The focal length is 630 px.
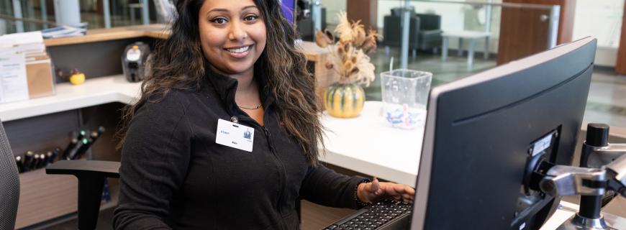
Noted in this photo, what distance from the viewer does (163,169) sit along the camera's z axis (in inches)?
50.4

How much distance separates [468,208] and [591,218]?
0.41 m

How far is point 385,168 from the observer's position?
1.87 metres

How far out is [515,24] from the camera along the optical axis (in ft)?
14.4

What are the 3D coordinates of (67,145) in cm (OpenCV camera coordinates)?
(-122, 15, 312)

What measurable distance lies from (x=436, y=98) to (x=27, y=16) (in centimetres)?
629

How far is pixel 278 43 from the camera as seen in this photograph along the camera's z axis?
1.54m

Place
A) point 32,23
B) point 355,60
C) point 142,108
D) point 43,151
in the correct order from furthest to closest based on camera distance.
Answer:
point 32,23, point 43,151, point 355,60, point 142,108

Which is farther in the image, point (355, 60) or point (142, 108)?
point (355, 60)

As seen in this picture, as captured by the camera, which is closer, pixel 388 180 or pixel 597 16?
pixel 388 180

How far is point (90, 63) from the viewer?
331cm

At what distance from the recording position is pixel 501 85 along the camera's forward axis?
2.34ft

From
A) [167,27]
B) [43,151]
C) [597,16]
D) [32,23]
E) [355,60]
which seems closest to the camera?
[167,27]

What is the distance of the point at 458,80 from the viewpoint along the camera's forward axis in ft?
2.28

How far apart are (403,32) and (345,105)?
260 cm

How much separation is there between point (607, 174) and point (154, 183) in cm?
84

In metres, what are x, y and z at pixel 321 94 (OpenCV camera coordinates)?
(0.04, -0.09, 2.66)

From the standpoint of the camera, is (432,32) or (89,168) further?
(432,32)

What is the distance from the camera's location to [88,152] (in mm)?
3219

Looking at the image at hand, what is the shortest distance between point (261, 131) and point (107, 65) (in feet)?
7.24

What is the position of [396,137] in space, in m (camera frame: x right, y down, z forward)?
(0.29, 0.08, 2.19)

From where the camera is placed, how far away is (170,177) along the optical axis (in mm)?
1306

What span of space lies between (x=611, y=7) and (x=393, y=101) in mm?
2844
